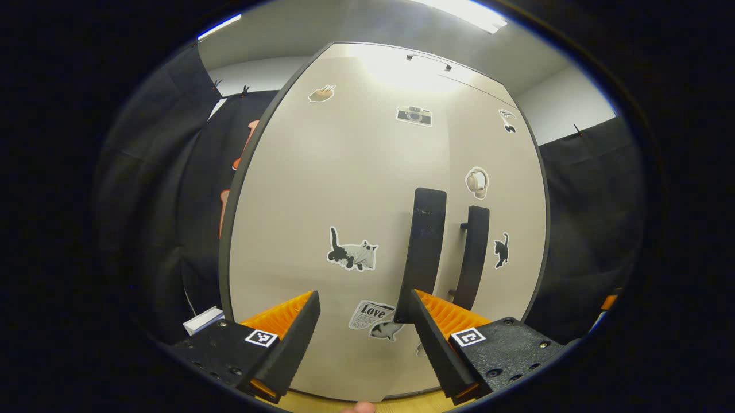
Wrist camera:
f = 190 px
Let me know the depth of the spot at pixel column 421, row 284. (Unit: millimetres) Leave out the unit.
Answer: 147
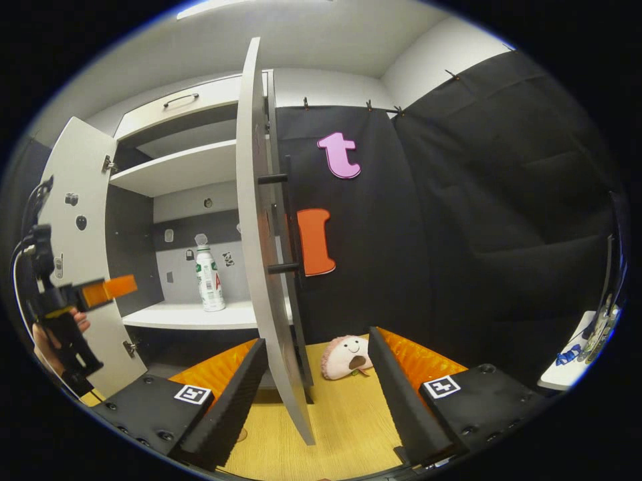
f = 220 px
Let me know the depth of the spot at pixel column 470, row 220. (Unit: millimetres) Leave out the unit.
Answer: 722
